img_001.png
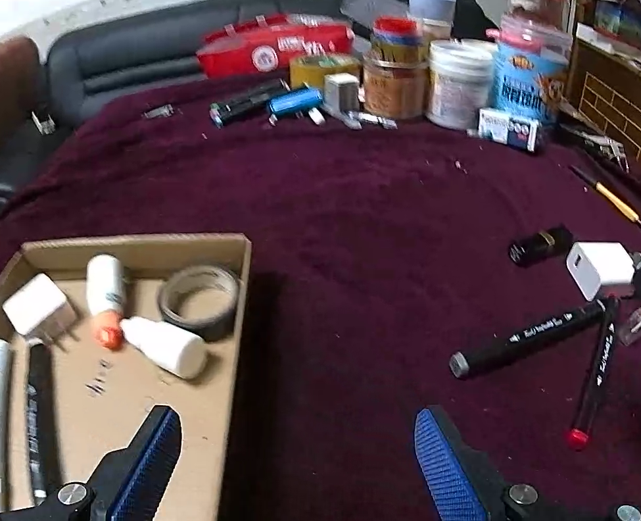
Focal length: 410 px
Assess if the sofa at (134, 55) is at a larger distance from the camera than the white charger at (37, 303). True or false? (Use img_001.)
True
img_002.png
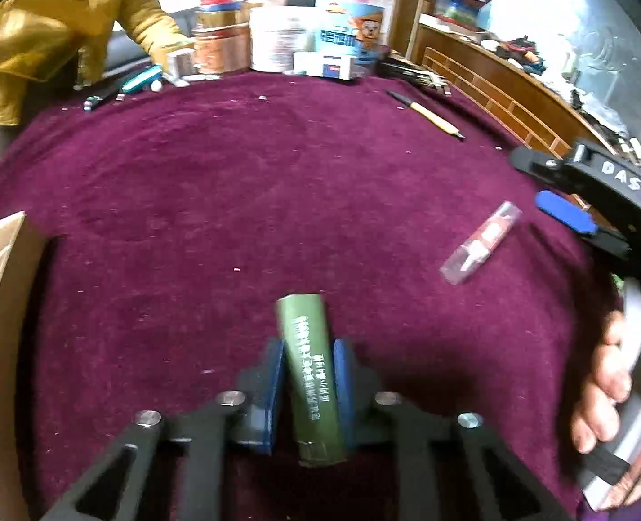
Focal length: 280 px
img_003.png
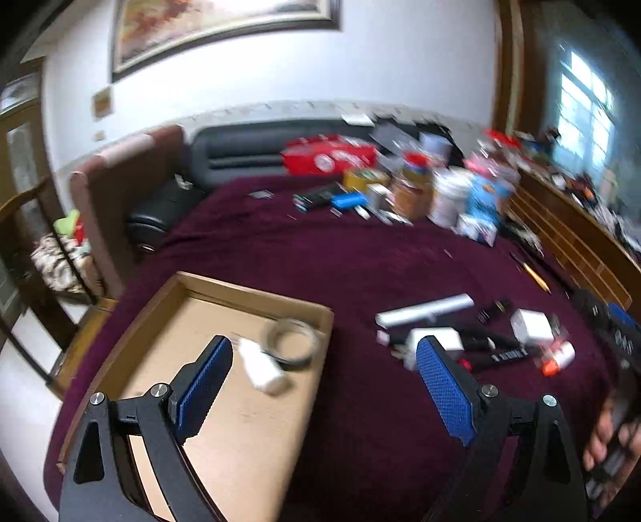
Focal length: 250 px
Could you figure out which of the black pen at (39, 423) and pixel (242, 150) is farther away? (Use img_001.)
Pixel (242, 150)
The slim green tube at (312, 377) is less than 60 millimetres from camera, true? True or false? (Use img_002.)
False
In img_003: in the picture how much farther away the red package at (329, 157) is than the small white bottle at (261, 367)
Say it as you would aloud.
Eight hundred eight millimetres
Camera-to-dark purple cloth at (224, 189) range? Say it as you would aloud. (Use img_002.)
One hundred eighty-four millimetres
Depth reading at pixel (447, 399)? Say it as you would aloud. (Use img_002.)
One hundred twenty millimetres
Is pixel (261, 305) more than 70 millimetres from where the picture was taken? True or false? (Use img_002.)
True
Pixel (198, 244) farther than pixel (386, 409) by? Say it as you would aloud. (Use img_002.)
Eighty-four millimetres
